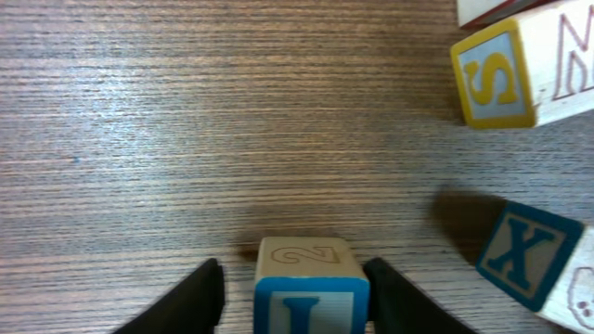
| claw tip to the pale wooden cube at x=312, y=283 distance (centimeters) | 1.6 |
